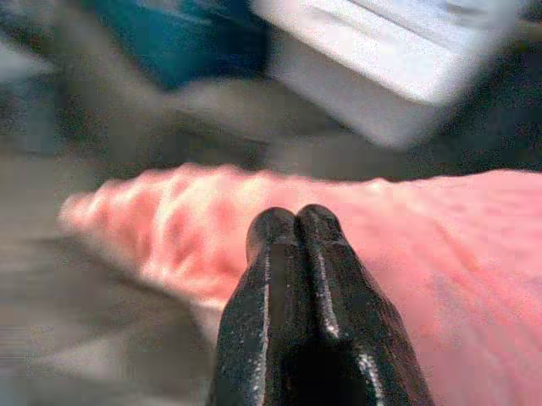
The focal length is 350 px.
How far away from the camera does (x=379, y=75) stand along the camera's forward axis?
53.2 centimetres

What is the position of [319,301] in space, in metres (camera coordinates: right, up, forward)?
(0.008, -0.018, 0.063)

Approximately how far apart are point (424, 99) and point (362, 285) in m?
0.515

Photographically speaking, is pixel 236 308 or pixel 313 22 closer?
pixel 236 308

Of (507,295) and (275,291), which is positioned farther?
(507,295)

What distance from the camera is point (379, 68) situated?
0.531 metres

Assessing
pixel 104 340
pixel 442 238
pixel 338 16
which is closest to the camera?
pixel 442 238

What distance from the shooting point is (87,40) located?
2.784 feet

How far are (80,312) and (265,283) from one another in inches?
35.59

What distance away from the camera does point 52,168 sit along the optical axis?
1.016 meters

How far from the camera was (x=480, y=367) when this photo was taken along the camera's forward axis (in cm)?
10.6

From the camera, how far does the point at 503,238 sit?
18.6 cm

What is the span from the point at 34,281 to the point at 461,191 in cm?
92.8

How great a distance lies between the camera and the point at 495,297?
140mm

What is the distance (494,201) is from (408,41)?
36.6 centimetres

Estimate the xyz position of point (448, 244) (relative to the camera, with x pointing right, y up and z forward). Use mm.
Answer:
(86, -20, 170)

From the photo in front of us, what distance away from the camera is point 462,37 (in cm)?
47.4

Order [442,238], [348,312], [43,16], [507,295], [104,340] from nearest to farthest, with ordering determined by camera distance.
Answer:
[348,312], [507,295], [442,238], [104,340], [43,16]

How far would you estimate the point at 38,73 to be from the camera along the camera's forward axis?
87.5 centimetres

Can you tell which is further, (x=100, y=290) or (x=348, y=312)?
(x=100, y=290)

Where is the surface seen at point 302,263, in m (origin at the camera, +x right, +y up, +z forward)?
(0.006, -0.012, 0.072)

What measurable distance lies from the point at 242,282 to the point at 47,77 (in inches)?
42.50

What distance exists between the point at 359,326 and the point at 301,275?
1.5cm
